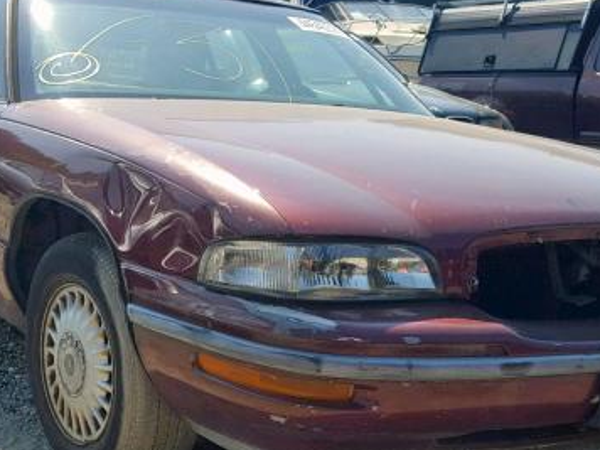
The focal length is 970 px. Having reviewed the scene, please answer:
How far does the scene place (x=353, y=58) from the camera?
416cm

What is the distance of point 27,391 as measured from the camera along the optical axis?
143 inches

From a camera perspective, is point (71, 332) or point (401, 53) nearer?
point (71, 332)

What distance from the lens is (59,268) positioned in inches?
113

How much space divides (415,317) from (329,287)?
208 mm

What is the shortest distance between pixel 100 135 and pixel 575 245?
136cm

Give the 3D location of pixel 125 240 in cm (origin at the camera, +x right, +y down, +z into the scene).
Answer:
(-46, 4, 256)

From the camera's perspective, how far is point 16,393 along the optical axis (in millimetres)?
3610

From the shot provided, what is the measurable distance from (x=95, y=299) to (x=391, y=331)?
0.97 meters

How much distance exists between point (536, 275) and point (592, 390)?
376 mm

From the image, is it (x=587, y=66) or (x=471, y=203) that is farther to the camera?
(x=587, y=66)

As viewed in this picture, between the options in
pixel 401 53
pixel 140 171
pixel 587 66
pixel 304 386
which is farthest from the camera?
pixel 401 53

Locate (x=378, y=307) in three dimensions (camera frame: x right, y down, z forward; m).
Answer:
(0.18, 0.19, 2.24)

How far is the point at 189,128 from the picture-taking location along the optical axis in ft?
9.26

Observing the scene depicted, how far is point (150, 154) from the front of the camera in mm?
2585

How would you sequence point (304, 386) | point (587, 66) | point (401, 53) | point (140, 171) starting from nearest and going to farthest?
point (304, 386), point (140, 171), point (587, 66), point (401, 53)

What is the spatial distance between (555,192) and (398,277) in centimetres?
58

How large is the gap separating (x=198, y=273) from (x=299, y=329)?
0.33 metres

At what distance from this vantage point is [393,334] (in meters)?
2.15

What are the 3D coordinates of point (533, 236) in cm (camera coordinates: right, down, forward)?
(58, 3, 239)

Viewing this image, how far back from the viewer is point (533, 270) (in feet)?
8.41

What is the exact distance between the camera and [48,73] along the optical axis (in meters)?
3.33

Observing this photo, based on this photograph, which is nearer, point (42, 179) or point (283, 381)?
point (283, 381)
